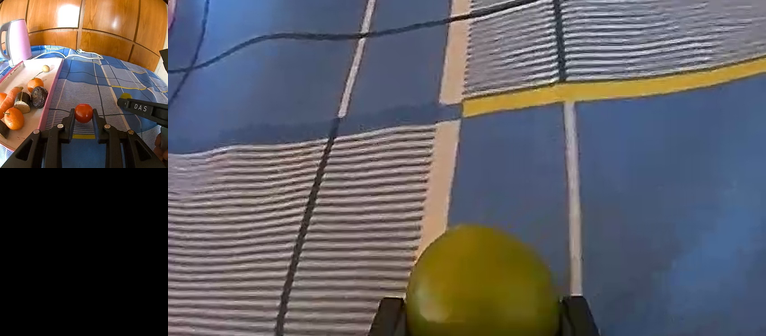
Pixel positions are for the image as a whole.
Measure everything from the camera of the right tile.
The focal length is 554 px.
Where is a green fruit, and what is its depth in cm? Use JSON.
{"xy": [483, 301], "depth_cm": 10.6}
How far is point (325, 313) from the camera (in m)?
0.143
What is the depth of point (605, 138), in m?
0.155
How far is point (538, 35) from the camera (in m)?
0.187
